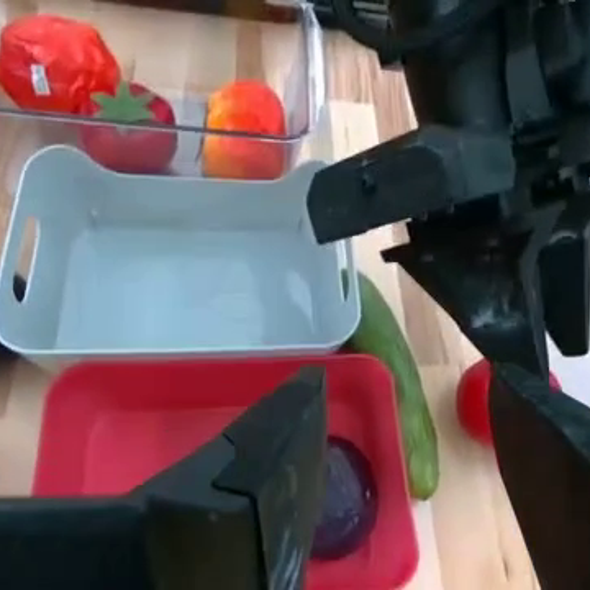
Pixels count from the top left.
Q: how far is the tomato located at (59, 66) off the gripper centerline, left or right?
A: Left 8.1 inches
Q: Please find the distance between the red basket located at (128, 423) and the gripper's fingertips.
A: 11.0 inches
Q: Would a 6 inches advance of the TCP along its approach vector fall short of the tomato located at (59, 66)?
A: Yes
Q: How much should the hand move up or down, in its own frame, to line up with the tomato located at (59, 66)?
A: Up 3.0 inches
